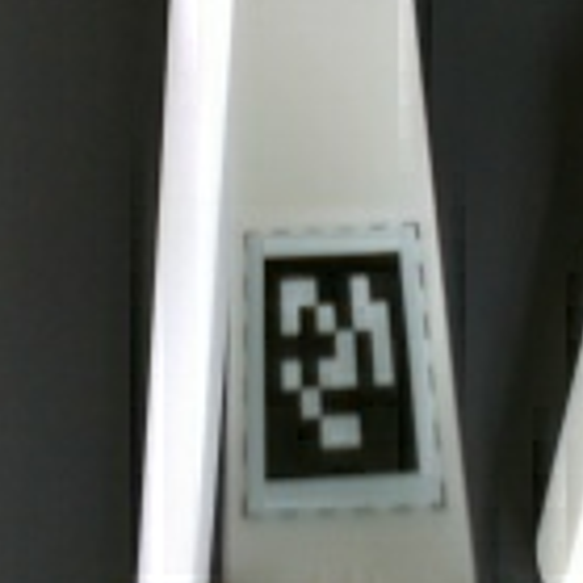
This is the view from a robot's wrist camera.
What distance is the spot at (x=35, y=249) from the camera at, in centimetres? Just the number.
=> 25.6
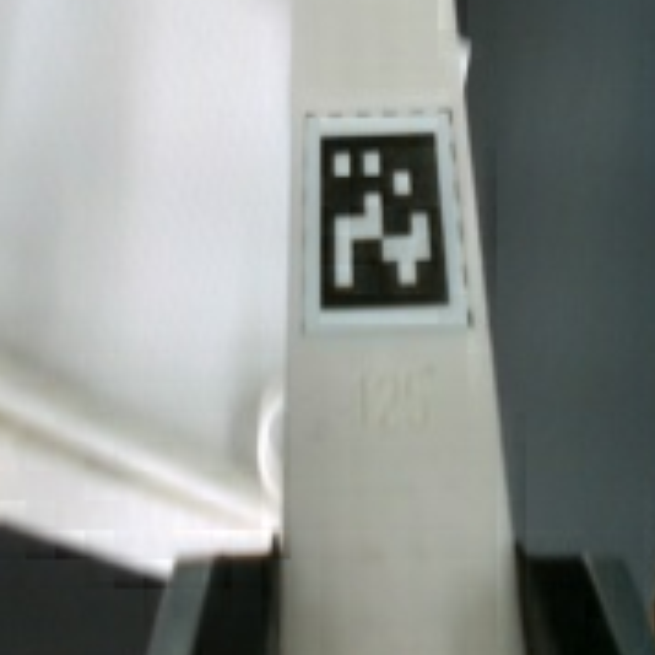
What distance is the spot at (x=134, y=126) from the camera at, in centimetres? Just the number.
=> 27.4
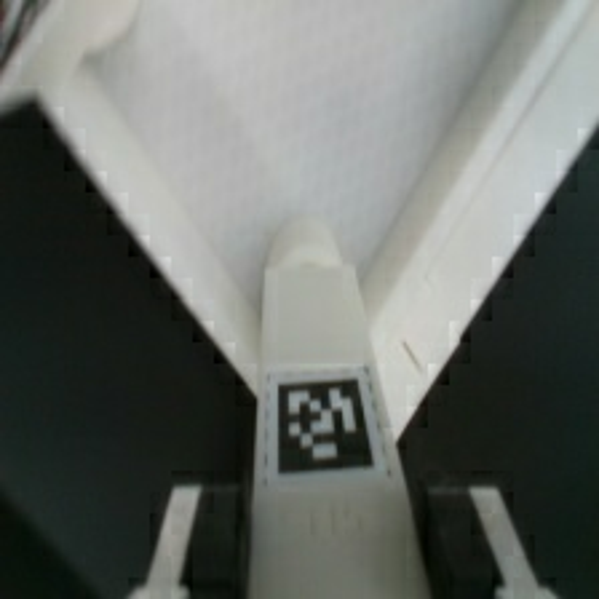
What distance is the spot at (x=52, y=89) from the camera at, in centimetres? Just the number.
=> 12.8
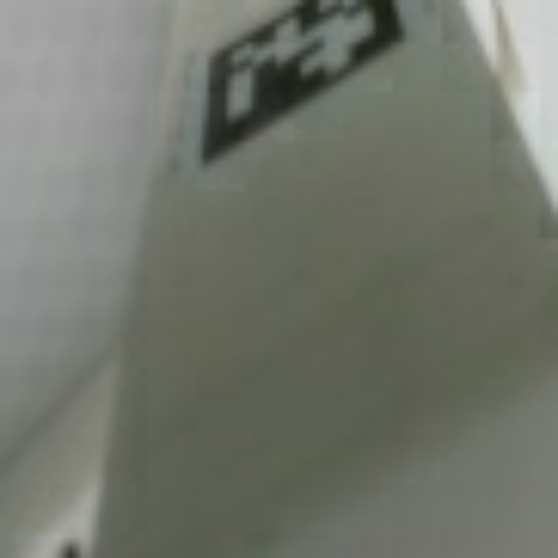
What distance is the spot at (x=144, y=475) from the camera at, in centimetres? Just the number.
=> 6.7
